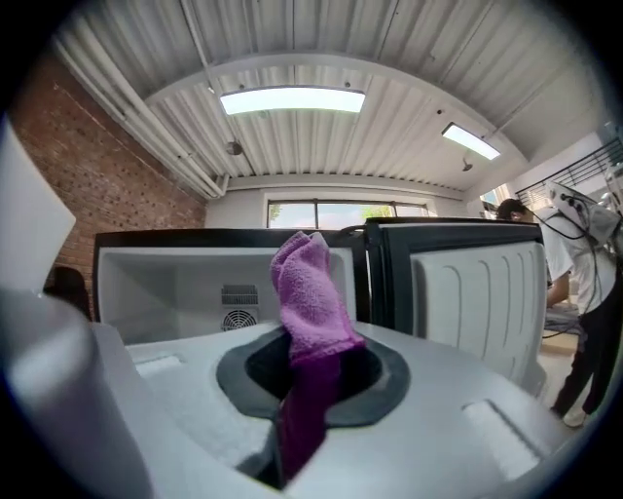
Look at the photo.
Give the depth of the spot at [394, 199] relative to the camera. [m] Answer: About 2.780 m
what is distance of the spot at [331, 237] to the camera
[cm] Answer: About 15.4 cm
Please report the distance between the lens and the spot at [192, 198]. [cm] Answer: About 190.8 cm
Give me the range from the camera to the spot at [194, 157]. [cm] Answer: About 165.3 cm
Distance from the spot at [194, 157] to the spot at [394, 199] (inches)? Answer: About 145.0 in
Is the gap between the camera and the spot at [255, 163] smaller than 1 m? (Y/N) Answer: N
